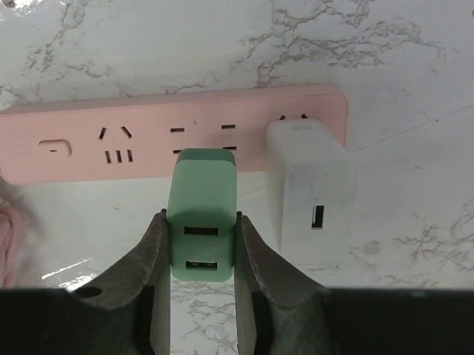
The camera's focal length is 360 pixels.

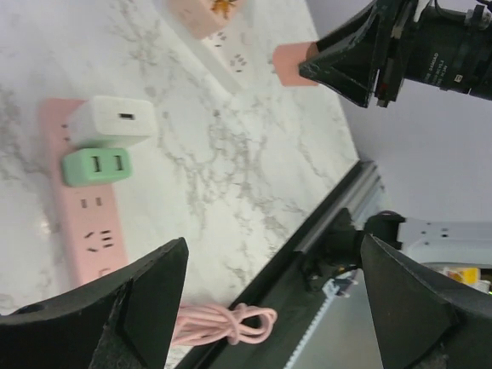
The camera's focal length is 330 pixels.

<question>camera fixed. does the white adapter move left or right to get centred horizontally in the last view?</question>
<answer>right</answer>
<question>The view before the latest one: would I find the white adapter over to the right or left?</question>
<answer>right</answer>
